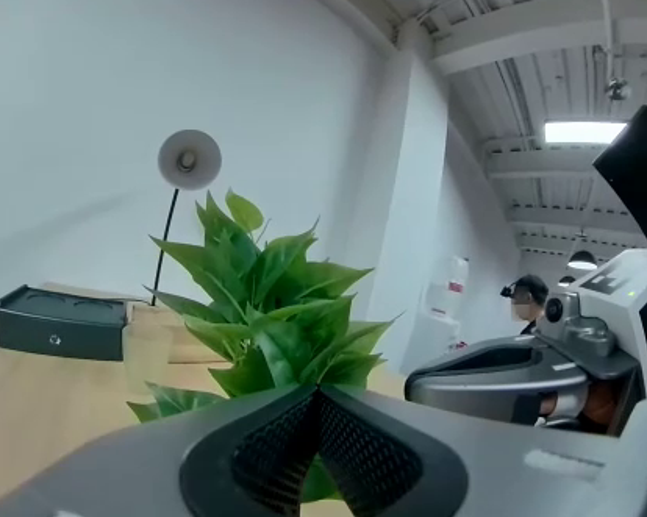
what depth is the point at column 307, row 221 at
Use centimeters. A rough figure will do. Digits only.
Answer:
114
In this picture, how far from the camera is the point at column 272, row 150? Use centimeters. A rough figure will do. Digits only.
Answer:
98
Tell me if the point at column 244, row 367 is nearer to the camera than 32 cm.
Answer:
Yes.
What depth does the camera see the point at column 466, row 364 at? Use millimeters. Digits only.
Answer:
147
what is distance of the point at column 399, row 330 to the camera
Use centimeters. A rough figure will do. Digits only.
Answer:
135
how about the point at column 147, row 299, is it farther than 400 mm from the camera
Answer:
Yes.
